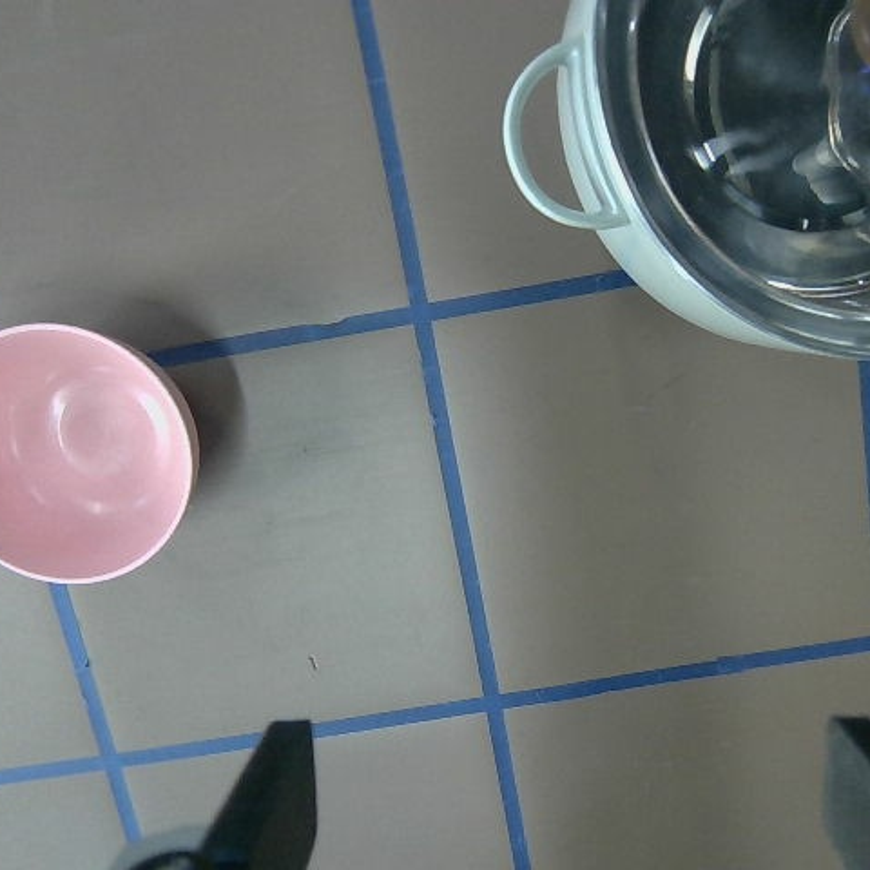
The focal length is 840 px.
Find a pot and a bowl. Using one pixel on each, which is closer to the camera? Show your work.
Pot: pixel (814, 185), depth ≈ 40.3 cm
Bowl: pixel (62, 439), depth ≈ 46.6 cm
Compare the depths: 40.3 < 46.6
Closer: pot
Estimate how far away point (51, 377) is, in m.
0.451
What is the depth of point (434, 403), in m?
0.471
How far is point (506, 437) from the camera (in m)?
0.475
